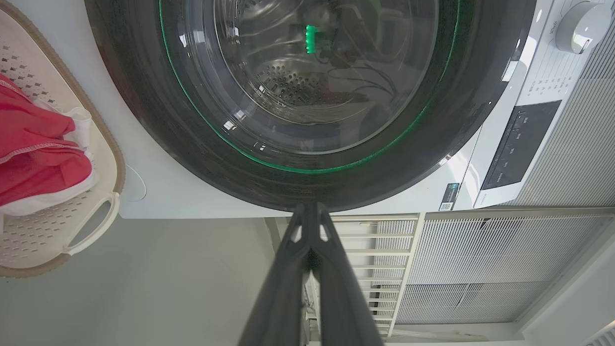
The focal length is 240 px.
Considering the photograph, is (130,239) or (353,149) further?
(130,239)

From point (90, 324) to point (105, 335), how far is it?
59 millimetres

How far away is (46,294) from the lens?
1.325 feet

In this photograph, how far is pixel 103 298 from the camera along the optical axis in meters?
0.522

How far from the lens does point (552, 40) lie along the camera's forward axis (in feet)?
1.260

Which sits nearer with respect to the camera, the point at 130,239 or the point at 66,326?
the point at 66,326

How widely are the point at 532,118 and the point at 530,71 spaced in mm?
95

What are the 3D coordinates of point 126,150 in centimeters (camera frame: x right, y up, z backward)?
(-32.4, 4.1, -43.2)

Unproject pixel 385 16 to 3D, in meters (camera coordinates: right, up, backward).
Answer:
(0.105, 0.212, -0.334)

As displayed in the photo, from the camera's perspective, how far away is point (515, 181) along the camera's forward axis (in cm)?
52.3

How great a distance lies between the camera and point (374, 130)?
405 mm

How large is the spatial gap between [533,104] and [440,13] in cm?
29.6

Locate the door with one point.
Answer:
(310, 95)

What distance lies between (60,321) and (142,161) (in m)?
0.349

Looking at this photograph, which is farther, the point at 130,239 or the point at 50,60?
the point at 130,239

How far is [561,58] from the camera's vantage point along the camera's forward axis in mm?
397

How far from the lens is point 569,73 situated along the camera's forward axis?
0.413 m

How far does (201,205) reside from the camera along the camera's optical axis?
1.553 ft
